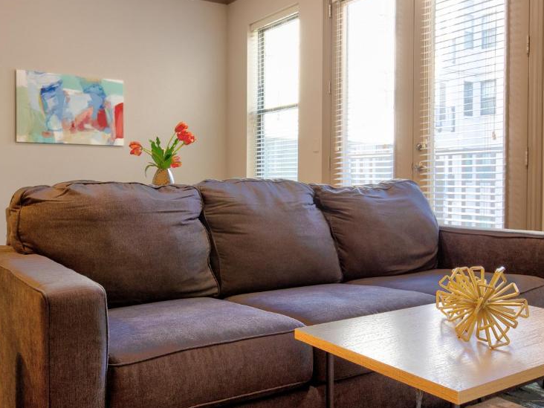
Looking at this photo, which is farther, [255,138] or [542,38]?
[255,138]

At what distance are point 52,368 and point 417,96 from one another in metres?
3.17

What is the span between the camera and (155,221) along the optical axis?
1.88 m

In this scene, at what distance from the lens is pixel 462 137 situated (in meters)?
3.46

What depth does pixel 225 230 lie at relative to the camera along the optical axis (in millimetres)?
2086

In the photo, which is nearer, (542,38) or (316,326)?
(316,326)

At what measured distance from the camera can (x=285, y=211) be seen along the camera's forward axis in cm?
226

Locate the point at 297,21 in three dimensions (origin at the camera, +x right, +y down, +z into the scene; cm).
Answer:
(23, -164, 482)

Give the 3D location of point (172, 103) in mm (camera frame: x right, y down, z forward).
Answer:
(-1002, -1012, 5368)

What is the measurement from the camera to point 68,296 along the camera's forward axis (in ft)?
3.85

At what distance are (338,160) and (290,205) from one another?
2148 millimetres

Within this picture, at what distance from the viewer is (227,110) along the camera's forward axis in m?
5.73

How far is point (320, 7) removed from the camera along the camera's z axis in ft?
14.8

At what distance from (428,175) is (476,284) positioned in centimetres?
242

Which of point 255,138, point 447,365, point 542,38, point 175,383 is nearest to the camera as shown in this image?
point 447,365

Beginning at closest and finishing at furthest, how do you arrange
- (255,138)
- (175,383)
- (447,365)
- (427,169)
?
(447,365)
(175,383)
(427,169)
(255,138)

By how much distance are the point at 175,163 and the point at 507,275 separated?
1708mm

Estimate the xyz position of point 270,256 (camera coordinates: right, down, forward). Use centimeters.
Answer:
(-1, 20, 211)

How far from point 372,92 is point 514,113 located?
1.16 meters

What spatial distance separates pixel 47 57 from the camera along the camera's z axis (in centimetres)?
467

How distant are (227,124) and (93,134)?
1.46 metres

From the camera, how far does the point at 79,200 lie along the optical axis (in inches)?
69.8
